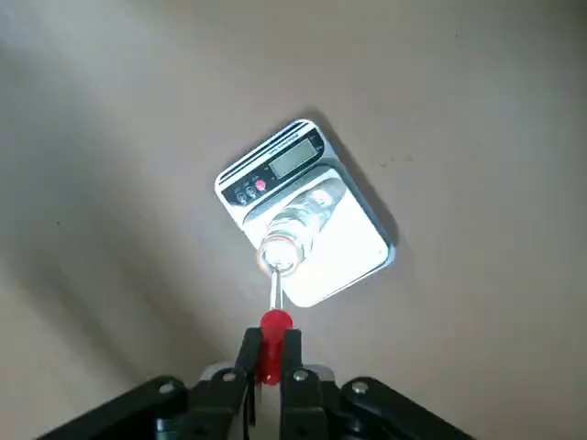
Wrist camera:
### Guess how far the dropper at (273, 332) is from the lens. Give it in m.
~0.15 m

